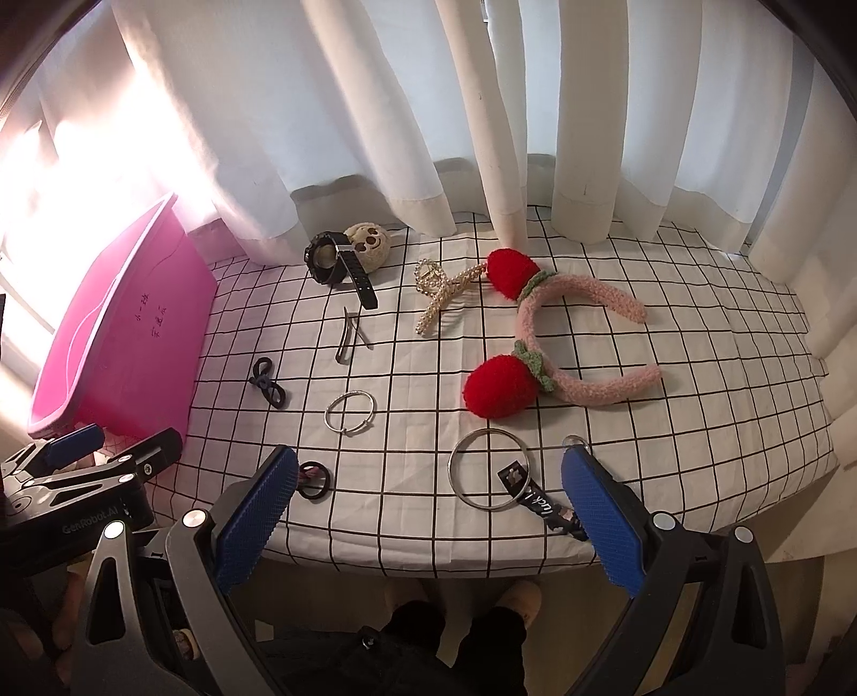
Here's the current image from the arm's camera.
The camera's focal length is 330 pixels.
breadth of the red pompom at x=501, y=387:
6.2 cm
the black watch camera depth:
35.0 cm
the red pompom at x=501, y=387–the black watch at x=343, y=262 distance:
22.2 cm
